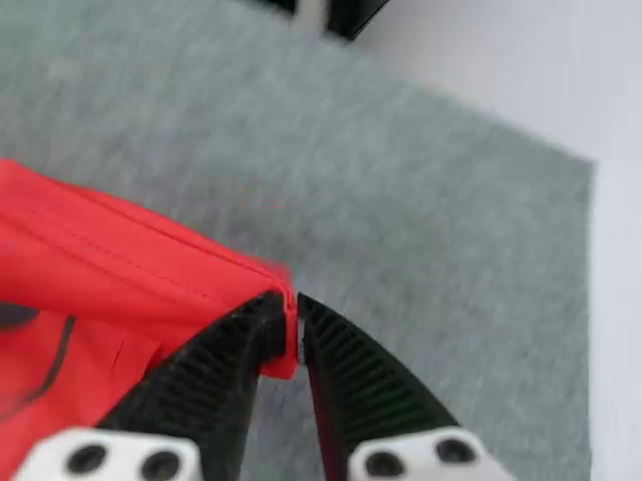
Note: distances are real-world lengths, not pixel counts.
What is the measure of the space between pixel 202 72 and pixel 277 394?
0.722 feet

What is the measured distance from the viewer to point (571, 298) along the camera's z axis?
0.42 meters

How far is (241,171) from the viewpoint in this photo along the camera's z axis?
0.31m

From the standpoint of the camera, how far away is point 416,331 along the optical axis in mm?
347

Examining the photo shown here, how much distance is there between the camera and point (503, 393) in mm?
367

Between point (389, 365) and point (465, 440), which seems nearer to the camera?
point (465, 440)

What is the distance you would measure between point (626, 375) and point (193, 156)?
1.330ft

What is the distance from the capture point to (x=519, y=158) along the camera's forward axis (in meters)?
0.43

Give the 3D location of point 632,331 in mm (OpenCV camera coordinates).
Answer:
(280, 86, 403)

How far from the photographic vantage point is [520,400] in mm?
372

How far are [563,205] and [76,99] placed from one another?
41.7cm

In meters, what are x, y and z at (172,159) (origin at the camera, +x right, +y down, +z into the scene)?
(-0.092, -0.048, 0.292)

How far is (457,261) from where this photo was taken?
0.38m

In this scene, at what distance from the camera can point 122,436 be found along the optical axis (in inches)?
2.97

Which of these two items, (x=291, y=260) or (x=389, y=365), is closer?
(x=389, y=365)

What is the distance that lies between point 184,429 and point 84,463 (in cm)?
1.6

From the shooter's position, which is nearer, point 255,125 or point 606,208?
point 255,125
